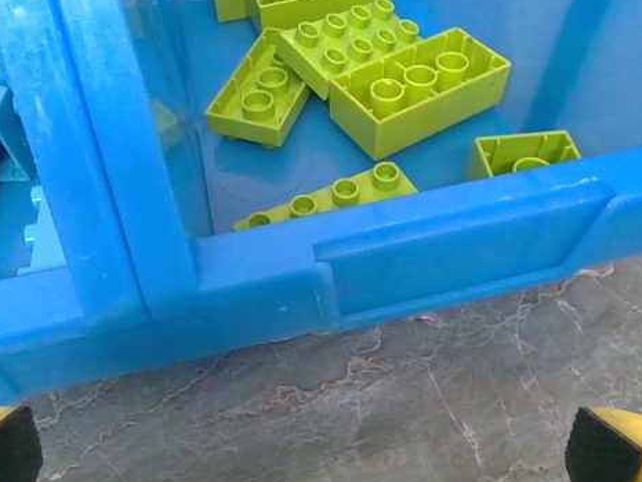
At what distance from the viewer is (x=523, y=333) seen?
0.17 m

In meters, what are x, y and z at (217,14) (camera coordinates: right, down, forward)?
(-0.054, -0.117, 0.275)

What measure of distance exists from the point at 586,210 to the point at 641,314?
0.06 metres

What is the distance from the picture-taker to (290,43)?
8.65 inches

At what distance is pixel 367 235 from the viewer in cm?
12.6

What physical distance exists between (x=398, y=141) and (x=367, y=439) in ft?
0.35

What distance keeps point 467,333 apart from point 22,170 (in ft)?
0.57

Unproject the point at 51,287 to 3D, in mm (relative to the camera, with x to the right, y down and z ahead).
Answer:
(-60, 11, 118)

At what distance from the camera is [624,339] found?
16.9 cm

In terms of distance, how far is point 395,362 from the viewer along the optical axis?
0.17 metres

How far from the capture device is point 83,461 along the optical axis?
0.15 meters

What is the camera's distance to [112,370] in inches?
5.31

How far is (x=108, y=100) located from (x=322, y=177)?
0.381ft

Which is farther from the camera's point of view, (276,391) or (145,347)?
(276,391)

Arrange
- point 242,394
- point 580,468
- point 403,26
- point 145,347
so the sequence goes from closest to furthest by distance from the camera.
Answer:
point 580,468 → point 145,347 → point 242,394 → point 403,26

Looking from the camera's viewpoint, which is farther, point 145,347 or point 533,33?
point 533,33

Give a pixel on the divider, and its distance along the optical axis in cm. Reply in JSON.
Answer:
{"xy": [95, 111], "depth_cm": 9.8}

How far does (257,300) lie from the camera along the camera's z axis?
4.99 inches

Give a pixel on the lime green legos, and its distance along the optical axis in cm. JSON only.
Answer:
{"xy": [385, 69], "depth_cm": 21.4}
